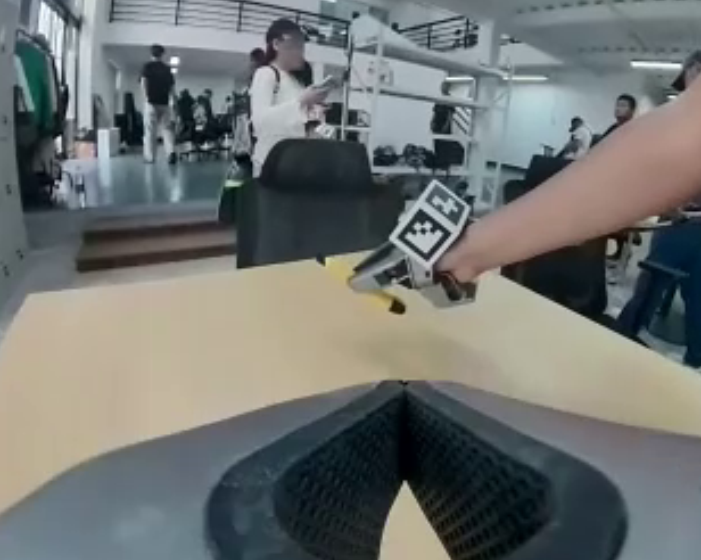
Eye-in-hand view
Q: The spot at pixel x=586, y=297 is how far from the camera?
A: about 1356 millimetres
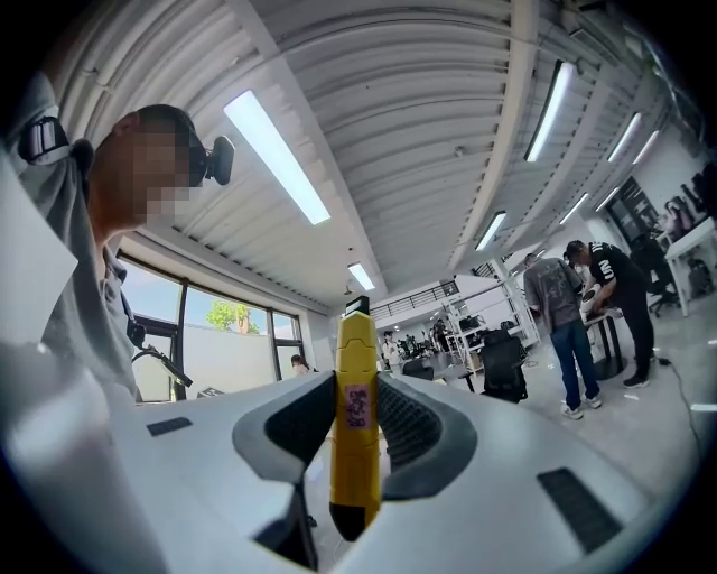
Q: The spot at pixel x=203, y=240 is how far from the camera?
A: about 1679 millimetres
